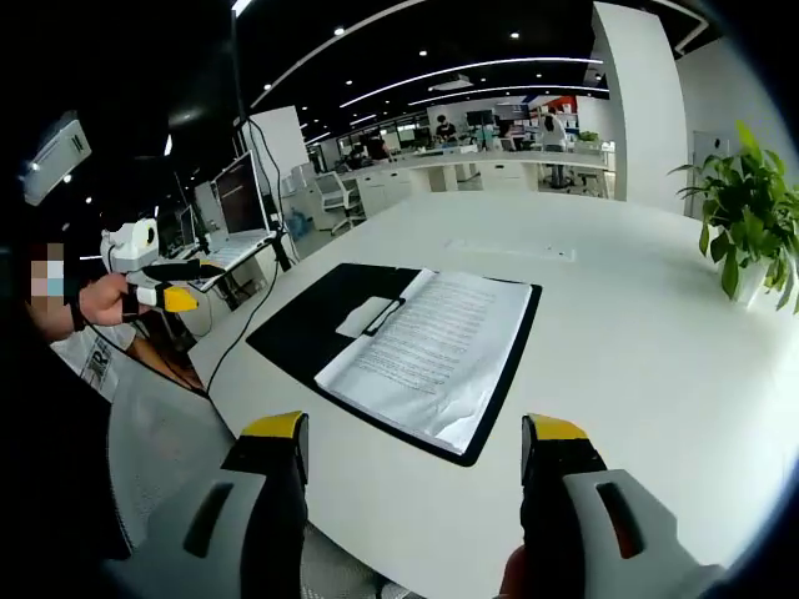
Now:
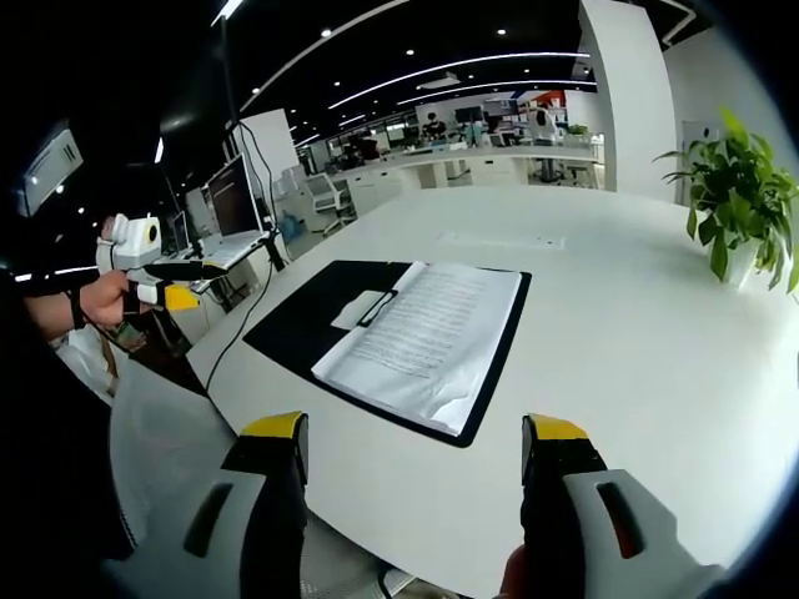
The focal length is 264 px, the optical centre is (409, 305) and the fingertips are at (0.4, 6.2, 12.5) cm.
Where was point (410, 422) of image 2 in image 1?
[414, 439]
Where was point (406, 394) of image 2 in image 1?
[411, 410]
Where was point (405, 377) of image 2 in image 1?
[410, 392]
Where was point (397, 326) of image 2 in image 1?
[403, 337]
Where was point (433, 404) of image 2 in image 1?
[438, 423]
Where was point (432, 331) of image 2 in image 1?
[439, 344]
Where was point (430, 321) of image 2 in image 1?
[437, 333]
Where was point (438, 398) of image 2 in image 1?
[444, 416]
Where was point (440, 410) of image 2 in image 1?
[445, 429]
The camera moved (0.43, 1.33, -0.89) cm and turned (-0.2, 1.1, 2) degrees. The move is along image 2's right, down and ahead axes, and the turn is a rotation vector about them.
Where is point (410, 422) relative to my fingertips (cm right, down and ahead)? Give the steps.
In image 1: (414, 439)
Lens distortion: too large to triangulate
Depth ~ 25.7 cm
Right of the camera ~ 0.0 cm
Down from the camera ~ 12.2 cm
Offset = (right, down, depth) - fingertips = (0.0, 12.2, 25.7) - (0.4, 6.2, 12.5) = (-0.4, 6.0, 13.2) cm
Between the fingers? no
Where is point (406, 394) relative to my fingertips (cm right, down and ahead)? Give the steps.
In image 1: (411, 410)
Lens distortion: too large to triangulate
Depth ~ 27.2 cm
Right of the camera ~ -0.4 cm
Down from the camera ~ 9.6 cm
Offset = (right, down, depth) - fingertips = (-0.4, 9.6, 27.2) - (0.4, 6.2, 12.5) = (-0.8, 3.4, 14.7) cm
Between the fingers? no
